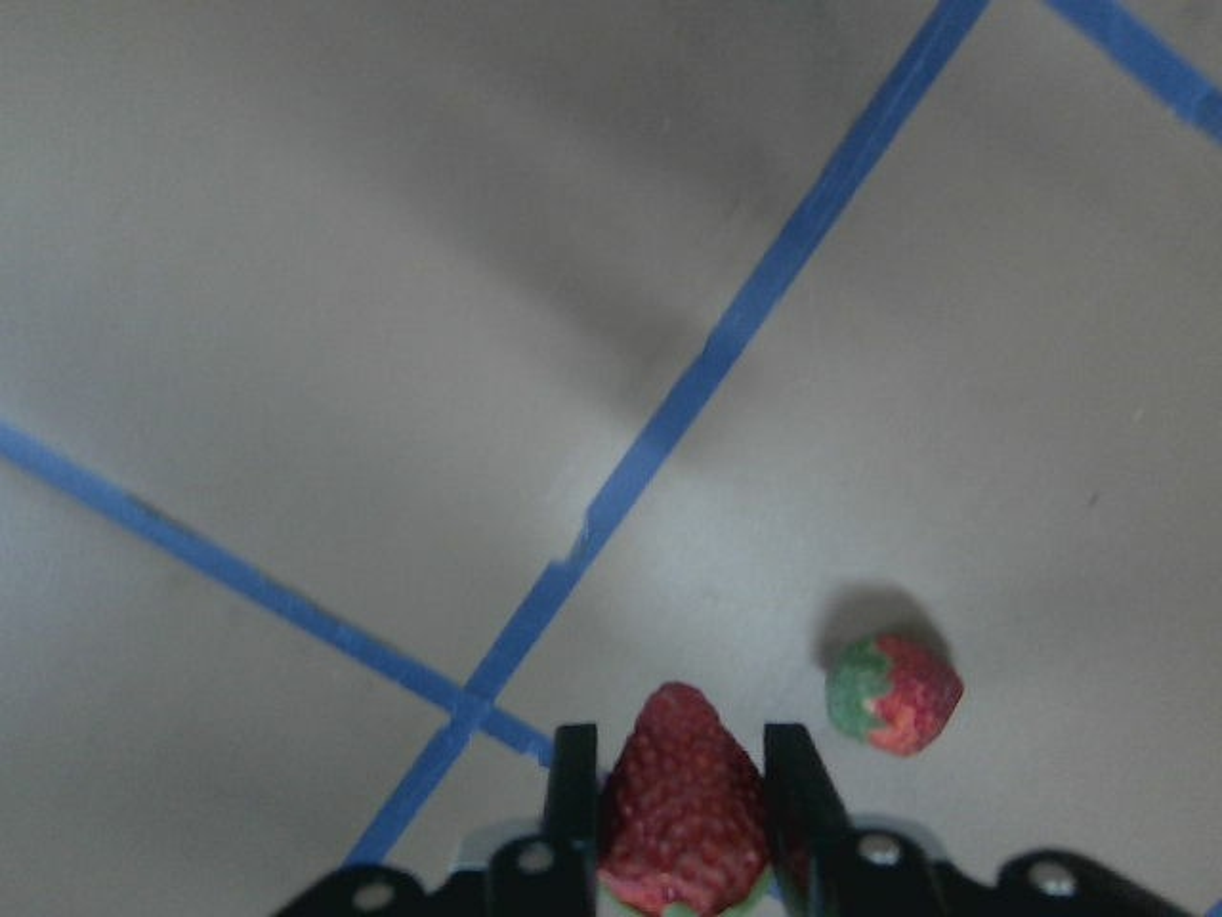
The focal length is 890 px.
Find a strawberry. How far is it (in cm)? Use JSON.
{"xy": [892, 696], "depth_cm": 22.8}
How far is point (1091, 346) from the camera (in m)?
0.230
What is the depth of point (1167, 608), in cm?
25.0
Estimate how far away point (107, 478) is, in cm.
24.3
